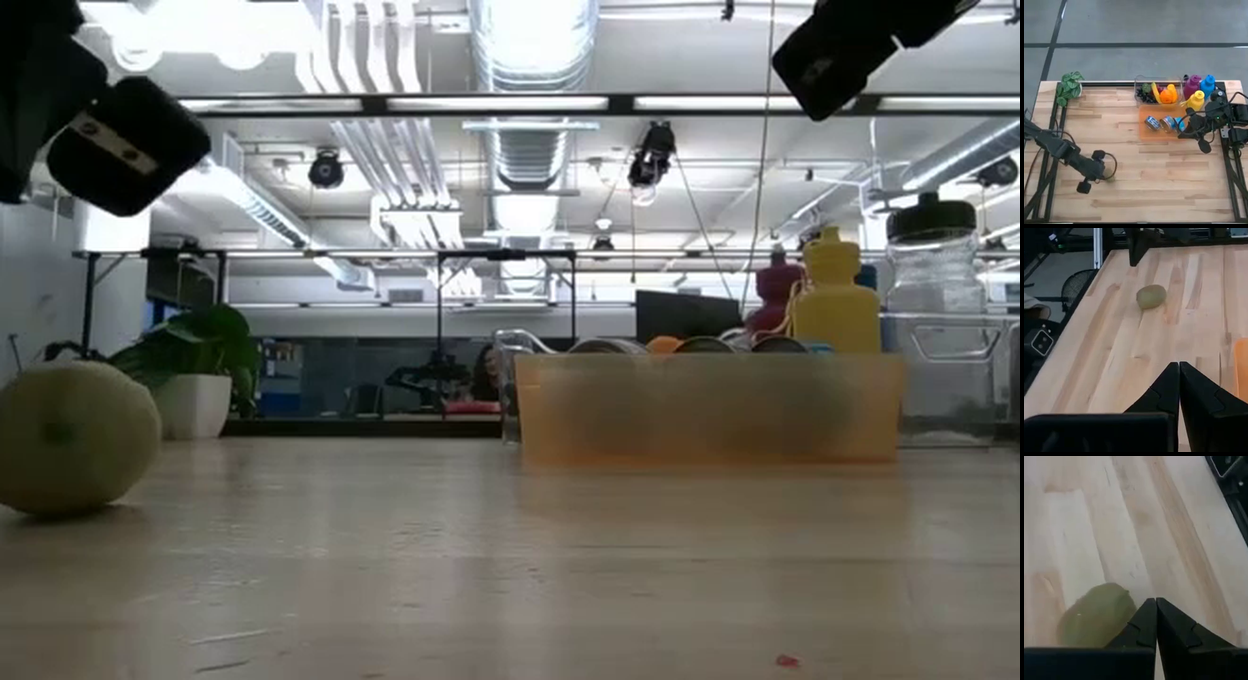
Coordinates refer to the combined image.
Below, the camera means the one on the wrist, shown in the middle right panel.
the spot at (1045, 271) farther than the spot at (1243, 295) by (millimetres): 2031
the spot at (1222, 253) distance from lens (millimetres): 559
the spot at (1036, 413) distance from viewpoint (millimetres): 389
camera distance the spot at (1097, 329) minus the spot at (1095, 411) (millimetres): 123
distance camera to the spot at (1040, 254) (millimetres): 2734
